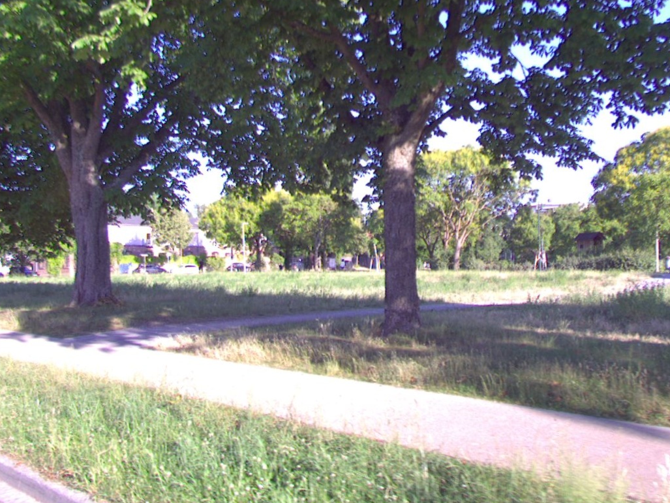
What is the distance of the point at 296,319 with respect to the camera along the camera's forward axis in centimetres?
1604

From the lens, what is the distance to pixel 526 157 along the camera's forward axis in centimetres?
1091

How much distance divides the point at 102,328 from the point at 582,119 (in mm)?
10743

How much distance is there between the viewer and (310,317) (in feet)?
54.9

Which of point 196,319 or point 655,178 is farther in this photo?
point 655,178

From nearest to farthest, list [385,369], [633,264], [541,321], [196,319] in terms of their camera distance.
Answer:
[385,369] < [541,321] < [196,319] < [633,264]

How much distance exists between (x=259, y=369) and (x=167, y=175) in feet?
36.9

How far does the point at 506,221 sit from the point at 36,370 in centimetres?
4457

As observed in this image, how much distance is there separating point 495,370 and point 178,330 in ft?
27.2

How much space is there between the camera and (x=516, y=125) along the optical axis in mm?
10824

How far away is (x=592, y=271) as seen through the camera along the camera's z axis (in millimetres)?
38097

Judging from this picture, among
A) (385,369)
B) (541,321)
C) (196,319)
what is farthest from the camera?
(196,319)

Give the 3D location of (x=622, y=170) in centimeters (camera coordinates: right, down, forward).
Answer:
(1866, -506, 4155)

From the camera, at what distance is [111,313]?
16251 mm

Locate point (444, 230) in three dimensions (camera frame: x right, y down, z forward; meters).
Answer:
(8.51, -1.56, 49.98)

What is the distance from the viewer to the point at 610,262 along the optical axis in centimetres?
3713

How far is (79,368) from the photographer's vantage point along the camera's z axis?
33.4 ft

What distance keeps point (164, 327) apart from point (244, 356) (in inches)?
210

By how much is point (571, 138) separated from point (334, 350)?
241 inches

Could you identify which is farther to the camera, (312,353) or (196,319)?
(196,319)

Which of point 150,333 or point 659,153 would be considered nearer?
point 150,333

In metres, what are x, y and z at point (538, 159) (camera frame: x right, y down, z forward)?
(4.02, -1.75, 12.69)

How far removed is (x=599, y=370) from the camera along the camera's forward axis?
7.33 meters
